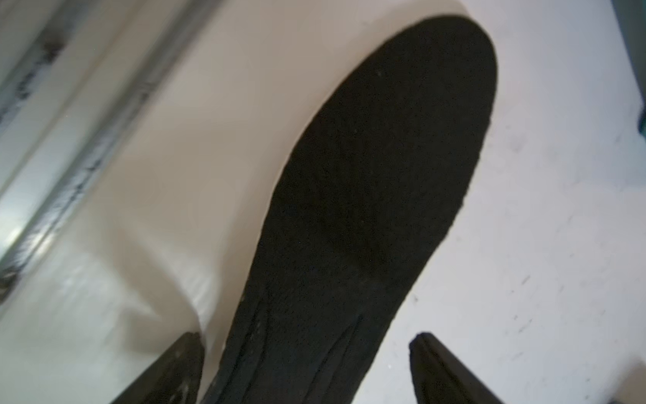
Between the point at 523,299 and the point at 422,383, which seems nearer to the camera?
the point at 422,383

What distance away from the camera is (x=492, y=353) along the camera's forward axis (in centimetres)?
16.9

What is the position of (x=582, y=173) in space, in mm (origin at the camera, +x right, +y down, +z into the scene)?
(153, -16, 161)

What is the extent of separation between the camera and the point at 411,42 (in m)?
0.098

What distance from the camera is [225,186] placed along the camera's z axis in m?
0.090

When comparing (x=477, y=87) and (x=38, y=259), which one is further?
(x=477, y=87)

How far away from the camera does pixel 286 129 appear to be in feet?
0.305

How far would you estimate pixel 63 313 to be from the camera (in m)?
0.080

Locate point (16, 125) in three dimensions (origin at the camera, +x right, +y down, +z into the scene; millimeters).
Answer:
(-92, -22, 71)

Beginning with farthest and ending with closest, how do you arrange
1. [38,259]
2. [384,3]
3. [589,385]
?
[589,385] → [384,3] → [38,259]

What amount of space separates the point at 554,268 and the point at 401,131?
0.496 feet

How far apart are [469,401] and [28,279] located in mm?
130

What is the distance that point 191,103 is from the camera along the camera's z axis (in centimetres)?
8.1

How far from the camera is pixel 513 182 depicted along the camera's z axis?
0.141 metres

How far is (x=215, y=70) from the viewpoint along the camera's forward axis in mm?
82

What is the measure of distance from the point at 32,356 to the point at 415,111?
157mm

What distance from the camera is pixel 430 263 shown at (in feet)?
0.432

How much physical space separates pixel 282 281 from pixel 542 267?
0.167 m

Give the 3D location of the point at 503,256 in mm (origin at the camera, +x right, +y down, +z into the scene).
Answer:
(101, 29, 152)

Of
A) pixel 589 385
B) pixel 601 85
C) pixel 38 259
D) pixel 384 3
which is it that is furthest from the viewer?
pixel 589 385

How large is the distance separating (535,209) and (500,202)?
0.029 m

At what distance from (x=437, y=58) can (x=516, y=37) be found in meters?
0.048

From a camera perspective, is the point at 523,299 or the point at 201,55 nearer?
the point at 201,55
